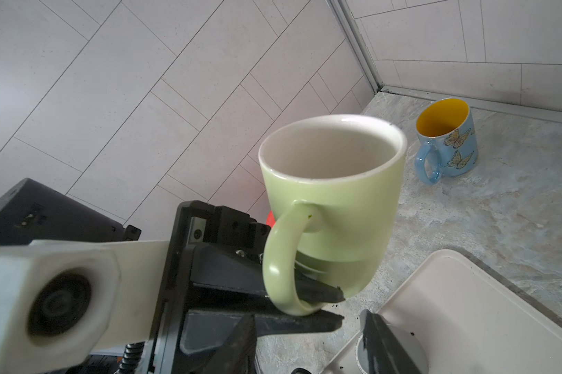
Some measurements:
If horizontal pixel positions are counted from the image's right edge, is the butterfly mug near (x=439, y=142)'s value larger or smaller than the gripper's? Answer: Smaller
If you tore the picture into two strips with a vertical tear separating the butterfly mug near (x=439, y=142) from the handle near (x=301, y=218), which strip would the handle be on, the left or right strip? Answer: Left
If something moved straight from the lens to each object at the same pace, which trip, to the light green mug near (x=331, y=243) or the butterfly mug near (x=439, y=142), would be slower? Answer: The butterfly mug
